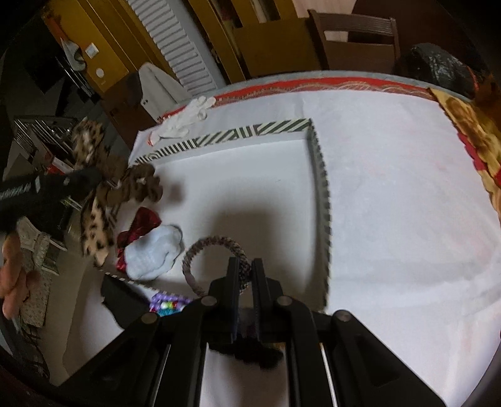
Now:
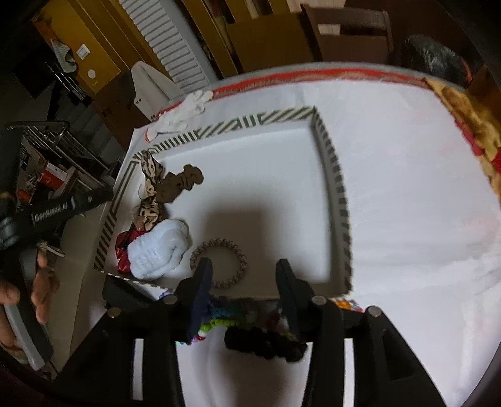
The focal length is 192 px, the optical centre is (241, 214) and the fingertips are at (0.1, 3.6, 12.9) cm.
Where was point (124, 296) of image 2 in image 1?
[121, 295]
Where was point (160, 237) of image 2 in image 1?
[155, 241]
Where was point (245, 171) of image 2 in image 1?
[239, 182]
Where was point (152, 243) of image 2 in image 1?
[147, 246]
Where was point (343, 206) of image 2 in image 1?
[327, 223]
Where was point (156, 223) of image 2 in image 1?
[153, 227]
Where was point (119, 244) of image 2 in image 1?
[119, 244]
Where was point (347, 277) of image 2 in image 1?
[324, 293]
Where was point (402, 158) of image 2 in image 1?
[397, 173]
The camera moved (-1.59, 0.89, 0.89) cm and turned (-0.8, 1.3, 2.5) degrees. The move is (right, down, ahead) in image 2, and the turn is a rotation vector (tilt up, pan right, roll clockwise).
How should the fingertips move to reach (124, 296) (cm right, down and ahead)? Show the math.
In image 1: (121, 295)
Lens distortion: too large to triangulate
Depth ≈ 18.9 cm
Right of the camera ≈ -14.5 cm
Down from the camera ≈ 10.2 cm
Offset = (right, down, depth) − fingertips = (-14.5, 10.2, 18.9) − (0.1, 3.6, 12.9) = (-14.6, 6.6, 6.0) cm
Is that point where the fingertips would close? no
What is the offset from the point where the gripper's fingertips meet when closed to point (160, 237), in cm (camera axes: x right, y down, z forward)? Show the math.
In image 1: (155, 241)
Lens distortion: small
Without the rotation = (155, 241) rotated by (0.8, -1.3, -2.5) degrees = (151, 242)
Disparity in x = 151 − 160 = -9 px, too small to triangulate
Depth ≈ 20.0 cm
Right of the camera ≈ -9.1 cm
Down from the camera ≈ 2.6 cm
Offset = (right, down, depth) − fingertips = (-9.1, 2.6, 20.0) − (0.1, 3.6, 12.9) = (-9.2, -1.0, 7.1) cm
Is that point where the fingertips would close? no
